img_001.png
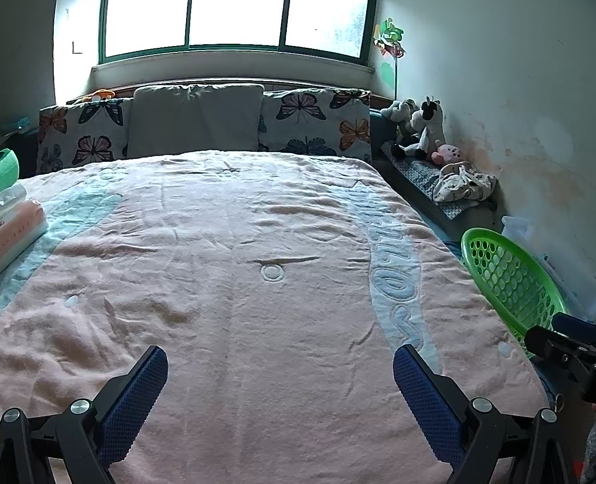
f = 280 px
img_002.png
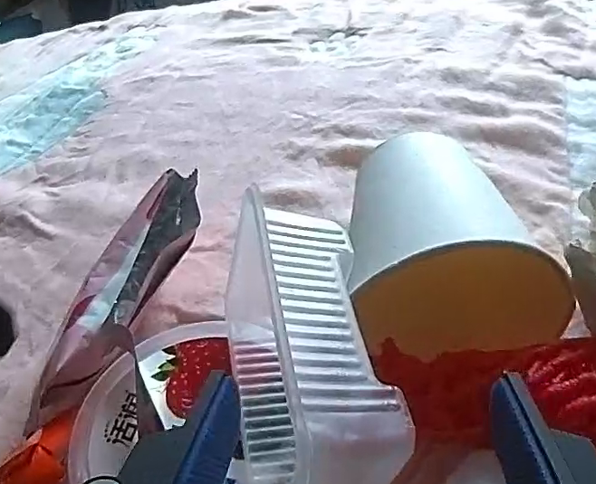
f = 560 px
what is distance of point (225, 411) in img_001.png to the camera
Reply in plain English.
From where the picture was taken, point (225, 411) in img_001.png is about 17.1 cm away.
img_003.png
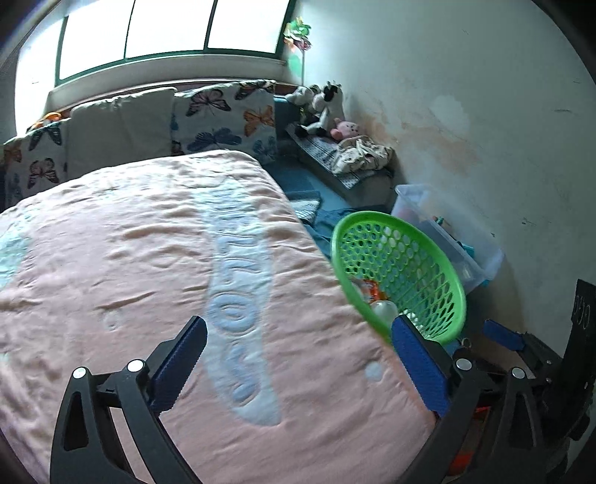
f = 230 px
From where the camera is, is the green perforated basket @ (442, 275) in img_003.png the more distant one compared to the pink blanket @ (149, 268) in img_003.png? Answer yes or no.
yes
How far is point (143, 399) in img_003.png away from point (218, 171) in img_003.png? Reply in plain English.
Between point (143, 399) in img_003.png and point (218, 171) in img_003.png, the distance is 46.0 cm.
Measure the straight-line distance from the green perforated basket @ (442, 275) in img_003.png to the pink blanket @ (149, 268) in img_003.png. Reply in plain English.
The direct distance between the green perforated basket @ (442, 275) in img_003.png and the pink blanket @ (149, 268) in img_003.png works out to 49.2 cm.
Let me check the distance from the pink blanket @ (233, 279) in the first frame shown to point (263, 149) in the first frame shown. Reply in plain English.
From the pink blanket @ (233, 279) in the first frame shown to point (263, 149) in the first frame shown it is 102.1 cm.
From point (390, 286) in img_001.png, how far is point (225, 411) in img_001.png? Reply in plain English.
In the real scene, point (390, 286) in img_001.png and point (225, 411) in img_001.png are separated by 22.7 cm, point to point.
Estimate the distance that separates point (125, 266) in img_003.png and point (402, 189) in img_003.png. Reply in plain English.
The Euclidean distance from point (125, 266) in img_003.png to point (402, 189) in img_003.png measures 79.3 cm.
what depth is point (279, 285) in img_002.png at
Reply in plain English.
Point (279, 285) in img_002.png is at a depth of 12.8 cm.
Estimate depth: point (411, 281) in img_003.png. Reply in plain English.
The camera's distance to point (411, 281) in img_003.png comes out to 45.3 cm.
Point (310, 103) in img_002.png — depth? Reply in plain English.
The camera is separated from point (310, 103) in img_002.png by 34.9 cm.
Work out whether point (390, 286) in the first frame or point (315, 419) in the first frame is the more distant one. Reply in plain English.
Between point (390, 286) in the first frame and point (315, 419) in the first frame, the greater distance from the camera belongs to point (390, 286) in the first frame.
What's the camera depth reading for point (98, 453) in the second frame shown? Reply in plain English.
Point (98, 453) in the second frame shown has a depth from the camera of 15.9 cm.
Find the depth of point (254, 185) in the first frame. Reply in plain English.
The camera is separated from point (254, 185) in the first frame by 47.5 cm.
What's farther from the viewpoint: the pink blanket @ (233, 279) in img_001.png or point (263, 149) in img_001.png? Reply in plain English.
Comparing point (263, 149) in img_001.png and the pink blanket @ (233, 279) in img_001.png, the more distant object is point (263, 149) in img_001.png.
